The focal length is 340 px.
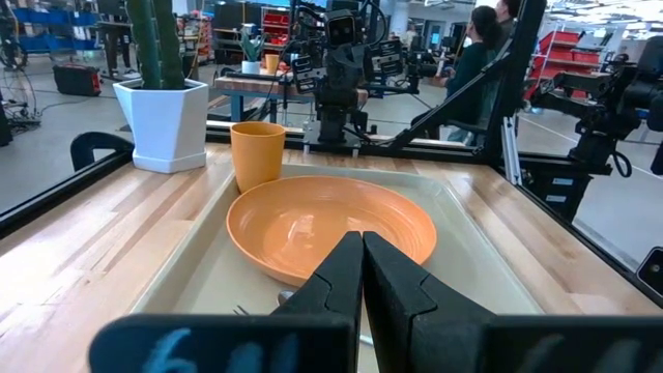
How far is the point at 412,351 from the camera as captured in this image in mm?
61

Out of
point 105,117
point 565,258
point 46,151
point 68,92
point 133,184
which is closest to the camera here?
point 565,258

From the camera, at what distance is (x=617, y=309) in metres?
0.36

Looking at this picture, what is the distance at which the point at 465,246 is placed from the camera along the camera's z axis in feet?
1.44

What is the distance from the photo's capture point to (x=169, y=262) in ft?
1.08

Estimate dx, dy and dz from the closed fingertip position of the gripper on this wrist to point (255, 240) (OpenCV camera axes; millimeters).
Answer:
(-102, 41, 282)

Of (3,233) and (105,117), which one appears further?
(105,117)

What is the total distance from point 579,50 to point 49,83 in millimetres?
6285

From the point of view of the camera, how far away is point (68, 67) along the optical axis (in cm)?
404.7

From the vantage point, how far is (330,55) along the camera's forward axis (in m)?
0.54

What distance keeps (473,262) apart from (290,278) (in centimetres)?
23.1

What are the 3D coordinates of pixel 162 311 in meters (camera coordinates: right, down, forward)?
(-0.150, 0.106, 0.291)

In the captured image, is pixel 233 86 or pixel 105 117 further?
pixel 105 117

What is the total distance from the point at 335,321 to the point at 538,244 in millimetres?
523

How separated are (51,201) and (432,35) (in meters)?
4.08

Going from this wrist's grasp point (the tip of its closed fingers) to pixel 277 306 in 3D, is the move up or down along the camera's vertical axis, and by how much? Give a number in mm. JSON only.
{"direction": "down", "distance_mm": 91}

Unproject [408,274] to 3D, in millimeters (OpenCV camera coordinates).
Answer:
(17, 19, 74)

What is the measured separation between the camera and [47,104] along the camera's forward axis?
12.735ft

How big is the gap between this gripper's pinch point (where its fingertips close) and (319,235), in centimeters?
31.8

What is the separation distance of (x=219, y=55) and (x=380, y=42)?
4532 mm

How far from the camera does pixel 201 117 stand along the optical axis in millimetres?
579

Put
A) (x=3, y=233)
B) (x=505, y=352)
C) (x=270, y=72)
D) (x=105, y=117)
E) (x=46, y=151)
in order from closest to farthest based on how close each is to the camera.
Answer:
1. (x=505, y=352)
2. (x=3, y=233)
3. (x=270, y=72)
4. (x=46, y=151)
5. (x=105, y=117)

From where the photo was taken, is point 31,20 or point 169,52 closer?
point 169,52

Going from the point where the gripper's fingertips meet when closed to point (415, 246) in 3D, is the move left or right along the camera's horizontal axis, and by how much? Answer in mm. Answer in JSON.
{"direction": "right", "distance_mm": 87}

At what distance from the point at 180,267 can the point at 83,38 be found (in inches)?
220.16

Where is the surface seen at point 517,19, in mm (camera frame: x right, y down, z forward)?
(362, -337, 655)

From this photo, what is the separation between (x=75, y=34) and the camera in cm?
436.0
